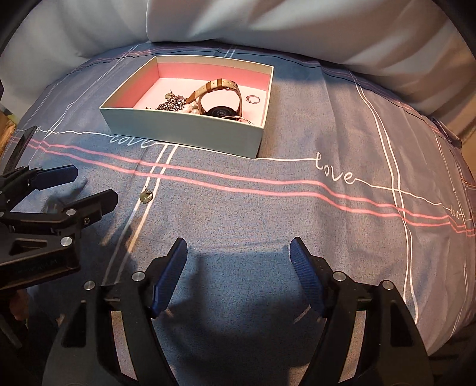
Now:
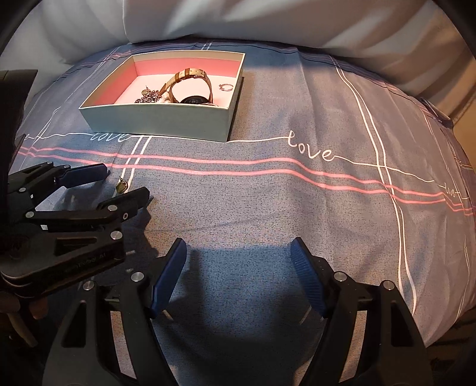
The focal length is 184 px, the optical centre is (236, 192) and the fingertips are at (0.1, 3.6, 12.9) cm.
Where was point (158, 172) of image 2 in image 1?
[186, 185]
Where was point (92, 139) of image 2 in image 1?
[112, 142]
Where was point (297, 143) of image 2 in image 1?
[323, 166]
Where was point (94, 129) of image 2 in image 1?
[114, 130]
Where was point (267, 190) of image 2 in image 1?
[297, 212]
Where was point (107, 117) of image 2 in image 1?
[130, 121]
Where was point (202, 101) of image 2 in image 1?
[230, 112]
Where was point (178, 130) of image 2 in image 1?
[207, 142]
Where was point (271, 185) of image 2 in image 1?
[300, 207]
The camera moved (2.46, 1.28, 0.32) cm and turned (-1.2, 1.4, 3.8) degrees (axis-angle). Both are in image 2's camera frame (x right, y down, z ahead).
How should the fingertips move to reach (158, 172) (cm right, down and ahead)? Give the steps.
Match in image 1: (186, 185)
Lens distortion: too large to triangulate
Depth ≈ 17.3 cm
Right of the camera ≈ -7.9 cm
Down from the camera ≈ -2.0 cm
Offset = (right, down, depth) − fingertips = (-7.9, -2.0, 17.3) − (0.1, 3.6, 12.9) = (-8.0, -5.6, 4.4) cm
If I closed now, would that point be between the fingertips? no
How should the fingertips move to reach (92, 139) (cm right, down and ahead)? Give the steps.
Match in image 1: (112, 142)
Lens distortion: too large to triangulate
Depth ≈ 18.5 cm
Right of the camera ≈ -19.6 cm
Down from the camera ≈ -7.1 cm
Offset = (right, down, depth) − fingertips = (-19.6, -7.1, 18.5) − (0.1, 3.6, 12.9) = (-19.7, -10.7, 5.6) cm
If I closed now, would that point be between the fingertips? no
